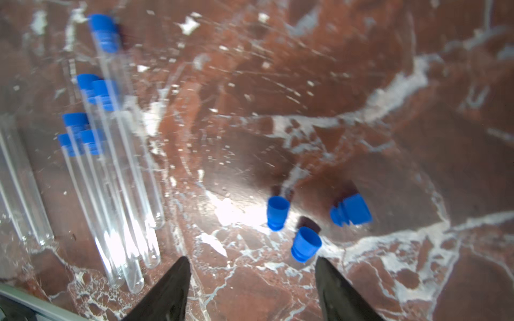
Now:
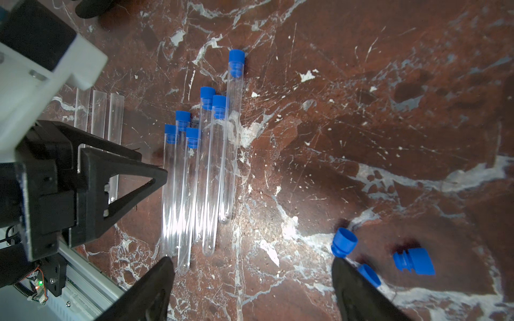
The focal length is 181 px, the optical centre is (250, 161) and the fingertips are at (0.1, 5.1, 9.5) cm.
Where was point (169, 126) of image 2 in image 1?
[63, 137]
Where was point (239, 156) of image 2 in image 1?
[150, 147]
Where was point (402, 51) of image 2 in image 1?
out of view
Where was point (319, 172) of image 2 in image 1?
[236, 140]
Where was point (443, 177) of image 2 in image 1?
[363, 104]
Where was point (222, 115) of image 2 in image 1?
[111, 104]
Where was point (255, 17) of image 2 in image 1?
out of view
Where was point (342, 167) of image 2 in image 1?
[257, 127]
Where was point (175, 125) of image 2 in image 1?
[68, 133]
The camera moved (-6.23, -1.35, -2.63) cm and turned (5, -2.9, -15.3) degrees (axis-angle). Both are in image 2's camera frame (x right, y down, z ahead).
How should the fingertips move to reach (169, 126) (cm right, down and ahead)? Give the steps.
In image 1: (63, 137)
Lens distortion: small
Corrected for the turn = (63, 137) rotated by (-5, 2.9, 15.3) degrees = (94, 109)
Shift in x = 94 − 169 = -75 px
Pixels from centre = 94 − 250 = -156 px
Depth = (focal length × move right − pixels from centre × move ahead) ÷ shift = (181 × (-6.23) − (-156) × (-2.63)) ÷ (-75) = (-1127.63 − 410.28) ÷ (-75) = -1537.91 ÷ (-75) = 20.5 cm
Right of the camera ≈ -9.2 cm
Down from the camera ≈ -3.7 cm
From the fingertips = (right, down, depth) − fingertips = (-9.2, -3.7, 20.5) − (0.1, 5.1, 9.5) = (-9.3, -8.8, 11.0) cm
Is that point where the fingertips would close? no
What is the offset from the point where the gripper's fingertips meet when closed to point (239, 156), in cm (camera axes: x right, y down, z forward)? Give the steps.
In image 1: (150, 147)
Lens distortion: small
Corrected for the turn = (150, 147) rotated by (-5, 2.9, 15.3) degrees = (167, 139)
Shift in x = 167 − 239 = -72 px
Pixels from centre = 167 − 250 = -83 px
Depth = (focal length × move right − pixels from centre × move ahead) ÷ shift = (181 × (-6.23) − (-83) × (-2.63)) ÷ (-72) = (-1127.63 − 218.29) ÷ (-72) = -1345.92 ÷ (-72) = 18.7 cm
Right of the camera = (x − centre x) × depth ÷ focal length = (239 − 250) × 18.7 ÷ 181 = -1.1 cm
Down from the camera = (y − centre y) × depth ÷ focal length = (156 − 161) × 18.7 ÷ 181 = -0.5 cm
From the fingertips = (right, down, depth) − fingertips = (-1.1, -0.5, 18.7) − (0.1, 5.1, 9.5) = (-1.2, -5.6, 9.2) cm
Is that point where the fingertips would close? no
